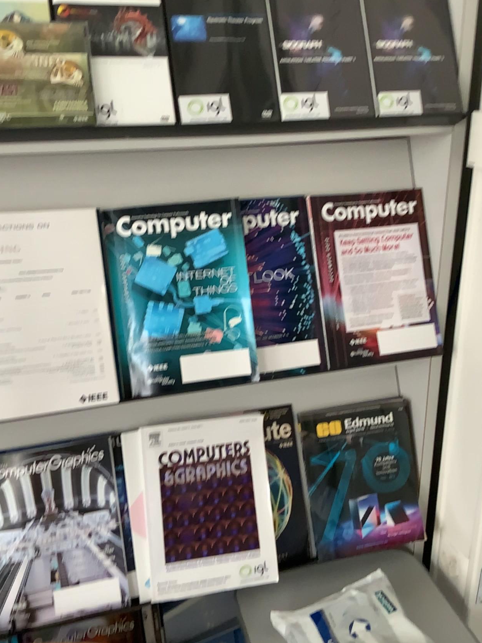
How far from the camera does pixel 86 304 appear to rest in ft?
2.84

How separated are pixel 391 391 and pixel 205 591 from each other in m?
0.48

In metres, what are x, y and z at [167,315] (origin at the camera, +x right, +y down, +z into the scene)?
(-0.11, -0.01, 0.90)

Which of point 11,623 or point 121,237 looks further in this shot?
point 11,623

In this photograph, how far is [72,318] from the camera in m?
0.86

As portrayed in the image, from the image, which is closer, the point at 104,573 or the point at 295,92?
the point at 295,92

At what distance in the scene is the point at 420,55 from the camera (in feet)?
2.84

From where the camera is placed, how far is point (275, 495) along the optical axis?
1.09m

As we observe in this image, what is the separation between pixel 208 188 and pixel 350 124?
230 millimetres

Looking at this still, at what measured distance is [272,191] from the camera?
0.96 meters

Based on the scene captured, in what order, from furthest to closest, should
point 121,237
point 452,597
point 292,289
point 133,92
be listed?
1. point 452,597
2. point 292,289
3. point 121,237
4. point 133,92

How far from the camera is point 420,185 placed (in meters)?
1.00

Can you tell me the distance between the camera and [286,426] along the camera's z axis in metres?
1.11

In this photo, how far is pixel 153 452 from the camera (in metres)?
1.02

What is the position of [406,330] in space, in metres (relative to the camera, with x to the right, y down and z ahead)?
(0.27, 0.01, 1.00)

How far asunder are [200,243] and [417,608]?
71 centimetres

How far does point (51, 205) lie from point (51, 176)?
5cm

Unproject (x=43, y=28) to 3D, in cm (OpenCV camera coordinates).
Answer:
(-24, -35, 73)

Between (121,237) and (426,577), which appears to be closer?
(121,237)

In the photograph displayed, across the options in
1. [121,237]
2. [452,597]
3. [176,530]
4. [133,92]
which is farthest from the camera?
[452,597]

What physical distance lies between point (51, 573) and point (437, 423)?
2.40 ft

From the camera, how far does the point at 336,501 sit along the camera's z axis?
1.10 metres

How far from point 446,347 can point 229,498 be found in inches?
18.0
